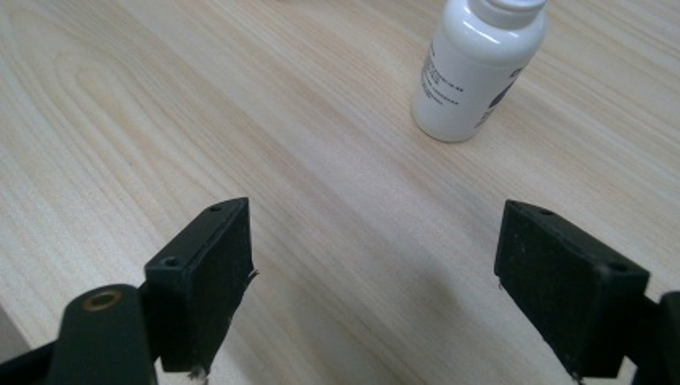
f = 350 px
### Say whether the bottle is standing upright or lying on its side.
The bottle is standing upright.

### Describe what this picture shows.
A white bottle with dark printing stands on a light wood-grain surface, with two black gripper fingers in the foreground.

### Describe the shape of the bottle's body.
The bottle's body is cylindrical, with rounded shoulders.

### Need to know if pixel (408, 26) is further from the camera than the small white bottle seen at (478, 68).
yes

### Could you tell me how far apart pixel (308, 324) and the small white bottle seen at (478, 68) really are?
About 98 mm.

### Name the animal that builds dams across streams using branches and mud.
The beaver

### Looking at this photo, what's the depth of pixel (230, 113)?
It's about 146 mm away.

